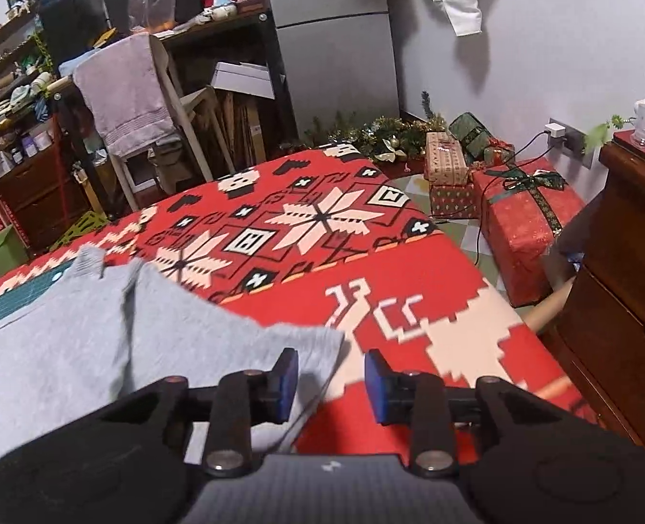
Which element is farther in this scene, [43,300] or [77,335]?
[43,300]

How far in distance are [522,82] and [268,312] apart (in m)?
1.126

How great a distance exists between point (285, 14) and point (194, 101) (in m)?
0.519

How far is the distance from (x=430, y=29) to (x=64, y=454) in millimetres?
1602

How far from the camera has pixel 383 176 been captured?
339 mm

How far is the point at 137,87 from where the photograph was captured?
2.999ft

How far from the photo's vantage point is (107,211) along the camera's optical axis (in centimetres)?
148.5

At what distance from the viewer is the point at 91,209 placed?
1540 mm

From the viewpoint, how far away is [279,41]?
1260 millimetres

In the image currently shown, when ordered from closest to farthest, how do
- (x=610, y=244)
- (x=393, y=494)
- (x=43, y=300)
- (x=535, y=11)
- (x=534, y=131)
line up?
1. (x=393, y=494)
2. (x=43, y=300)
3. (x=610, y=244)
4. (x=535, y=11)
5. (x=534, y=131)

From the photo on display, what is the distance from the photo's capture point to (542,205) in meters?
0.694

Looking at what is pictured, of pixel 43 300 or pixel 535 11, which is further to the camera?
pixel 535 11

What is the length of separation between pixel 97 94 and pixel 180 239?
0.974 m

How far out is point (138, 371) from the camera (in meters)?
0.203

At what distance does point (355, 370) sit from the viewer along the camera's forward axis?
7.16 inches

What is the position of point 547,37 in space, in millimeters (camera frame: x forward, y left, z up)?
(710, -637, 646)

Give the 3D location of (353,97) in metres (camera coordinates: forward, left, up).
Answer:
(1.503, -0.141, 0.753)

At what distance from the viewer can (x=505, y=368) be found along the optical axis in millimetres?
162

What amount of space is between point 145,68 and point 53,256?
0.804 meters

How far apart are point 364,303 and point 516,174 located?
80.9 cm

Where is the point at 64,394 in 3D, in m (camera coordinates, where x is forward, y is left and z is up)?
(0.195, 0.188, -0.095)

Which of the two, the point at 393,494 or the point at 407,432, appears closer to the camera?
the point at 393,494

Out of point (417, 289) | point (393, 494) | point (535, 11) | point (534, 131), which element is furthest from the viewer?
point (534, 131)
